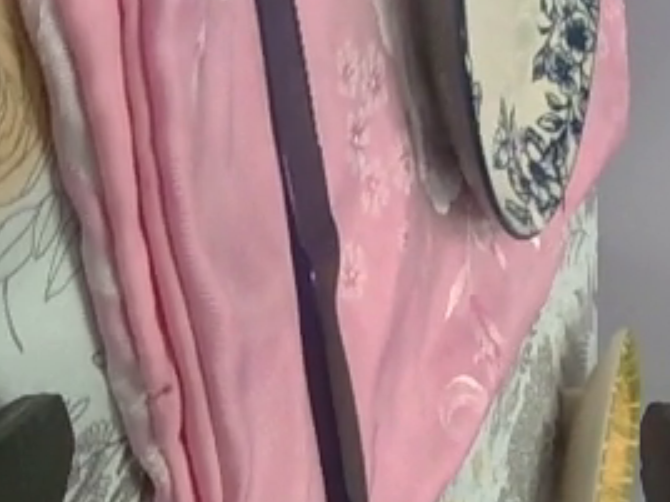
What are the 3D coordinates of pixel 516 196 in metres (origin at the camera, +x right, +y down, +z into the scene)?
(0.068, -0.020, 0.367)

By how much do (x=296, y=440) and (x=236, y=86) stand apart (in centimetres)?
7.6

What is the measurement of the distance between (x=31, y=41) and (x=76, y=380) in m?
0.056

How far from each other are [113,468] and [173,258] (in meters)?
0.040

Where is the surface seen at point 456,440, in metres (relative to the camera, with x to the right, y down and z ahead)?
(0.041, 0.064, 0.329)

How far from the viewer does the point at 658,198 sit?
26.65 inches

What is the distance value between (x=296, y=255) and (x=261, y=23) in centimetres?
5.4

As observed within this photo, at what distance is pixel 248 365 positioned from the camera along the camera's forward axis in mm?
191

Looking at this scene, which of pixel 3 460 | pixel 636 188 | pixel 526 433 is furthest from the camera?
pixel 636 188

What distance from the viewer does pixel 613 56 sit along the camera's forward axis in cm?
56.2

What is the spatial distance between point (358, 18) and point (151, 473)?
0.419ft

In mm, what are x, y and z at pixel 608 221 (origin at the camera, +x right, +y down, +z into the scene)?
(196, -21, 700)

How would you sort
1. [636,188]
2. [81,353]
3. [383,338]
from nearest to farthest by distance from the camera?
[81,353], [383,338], [636,188]

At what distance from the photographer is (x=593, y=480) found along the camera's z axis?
0.525 meters

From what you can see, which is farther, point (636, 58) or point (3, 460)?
point (636, 58)

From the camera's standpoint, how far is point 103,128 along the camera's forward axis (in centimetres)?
15.4

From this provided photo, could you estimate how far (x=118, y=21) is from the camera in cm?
15.4

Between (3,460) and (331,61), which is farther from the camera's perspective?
(331,61)

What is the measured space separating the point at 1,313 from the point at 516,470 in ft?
1.252

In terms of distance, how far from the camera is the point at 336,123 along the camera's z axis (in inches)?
9.52

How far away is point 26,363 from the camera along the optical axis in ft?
0.505

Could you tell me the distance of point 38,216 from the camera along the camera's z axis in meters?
0.155

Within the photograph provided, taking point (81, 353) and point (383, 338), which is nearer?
point (81, 353)
